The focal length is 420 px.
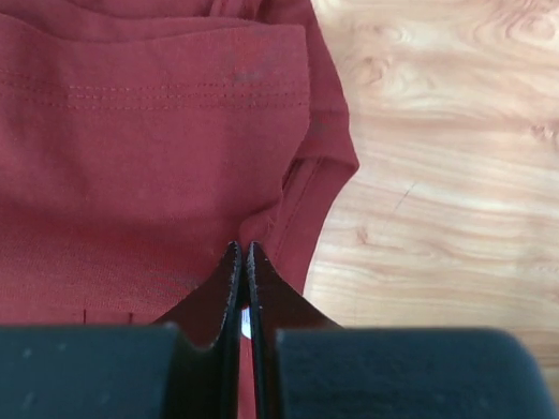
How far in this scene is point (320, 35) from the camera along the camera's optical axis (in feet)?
0.565

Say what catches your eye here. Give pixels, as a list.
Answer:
- white scrap (246, 319)

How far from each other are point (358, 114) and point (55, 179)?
135 millimetres

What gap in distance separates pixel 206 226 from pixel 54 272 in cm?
6.9

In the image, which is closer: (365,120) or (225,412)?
(225,412)

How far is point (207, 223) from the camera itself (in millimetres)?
182

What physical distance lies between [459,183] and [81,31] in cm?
18.3

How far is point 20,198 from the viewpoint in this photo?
168 mm

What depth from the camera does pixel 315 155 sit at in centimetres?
18.3

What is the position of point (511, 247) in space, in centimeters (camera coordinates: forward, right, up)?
(22.0, 11.8, -1.9)

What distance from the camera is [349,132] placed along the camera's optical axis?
18.8 cm

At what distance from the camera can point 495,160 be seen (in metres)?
0.207

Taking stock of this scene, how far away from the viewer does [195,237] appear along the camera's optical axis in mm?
184

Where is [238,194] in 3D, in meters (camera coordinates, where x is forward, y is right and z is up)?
(0.179, -0.018, 0.007)

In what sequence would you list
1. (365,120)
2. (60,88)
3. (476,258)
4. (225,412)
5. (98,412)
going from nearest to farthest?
1. (98,412)
2. (225,412)
3. (60,88)
4. (365,120)
5. (476,258)

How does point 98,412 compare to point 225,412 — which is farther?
point 225,412

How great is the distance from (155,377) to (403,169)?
183 millimetres

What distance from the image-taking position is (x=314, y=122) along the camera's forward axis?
18.0 centimetres
